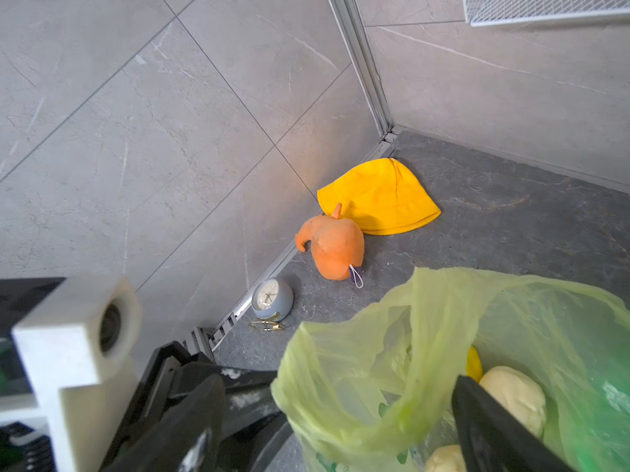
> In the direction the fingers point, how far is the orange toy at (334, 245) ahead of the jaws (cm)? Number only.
36.6
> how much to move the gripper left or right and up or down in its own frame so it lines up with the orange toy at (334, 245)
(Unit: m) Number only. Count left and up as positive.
+0.022, -0.143
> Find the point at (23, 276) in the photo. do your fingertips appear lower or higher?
lower
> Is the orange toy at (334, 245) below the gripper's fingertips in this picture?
no
